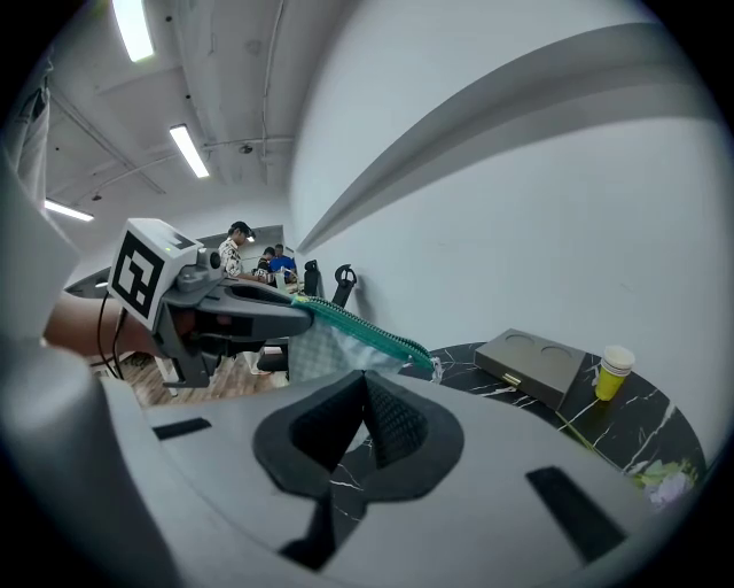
the camera and the teal zipper seen at (364, 334) less than 8 centimetres apart? Yes or no? Answer: no
the camera and the spot at (330, 233) less than 450 centimetres apart? Yes or no? Answer: yes
the camera and the spot at (220, 269) less than 28 centimetres apart? Yes or no? Answer: yes
the camera and the spot at (258, 311) less than 30 centimetres apart? Yes or no? Answer: yes
the camera and the spot at (239, 217) less than 160 centimetres apart? Yes or no? Answer: no
